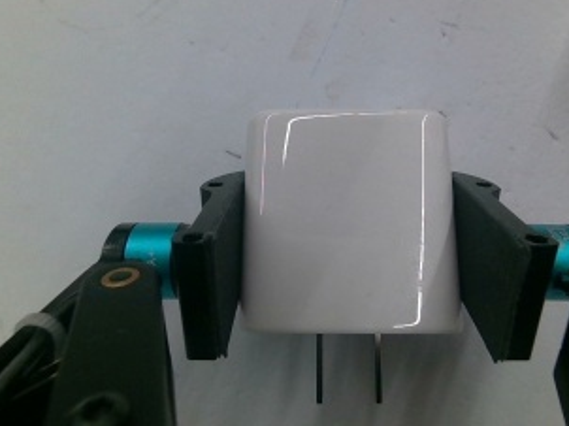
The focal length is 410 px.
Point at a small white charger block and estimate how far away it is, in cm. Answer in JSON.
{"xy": [351, 272], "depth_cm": 7.6}
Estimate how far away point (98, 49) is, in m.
0.139
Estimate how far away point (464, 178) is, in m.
0.088
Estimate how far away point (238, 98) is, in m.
0.131
